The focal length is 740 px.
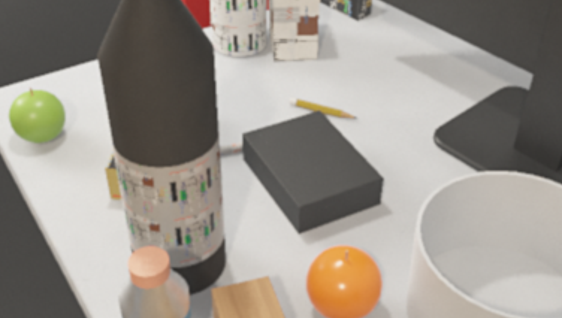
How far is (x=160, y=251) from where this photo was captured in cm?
55.0

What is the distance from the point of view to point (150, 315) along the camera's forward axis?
0.545 metres

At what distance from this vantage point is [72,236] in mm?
732

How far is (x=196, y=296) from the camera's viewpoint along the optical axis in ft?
2.215

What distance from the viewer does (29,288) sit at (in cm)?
183.9

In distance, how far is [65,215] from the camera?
0.755m

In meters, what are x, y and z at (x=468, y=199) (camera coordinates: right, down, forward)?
(0.172, 0.037, 0.680)

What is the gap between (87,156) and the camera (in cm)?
82.9

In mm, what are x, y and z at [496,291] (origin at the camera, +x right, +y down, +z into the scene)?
(198, 122, 677)

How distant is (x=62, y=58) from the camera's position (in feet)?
8.747

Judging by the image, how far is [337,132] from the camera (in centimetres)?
80.4
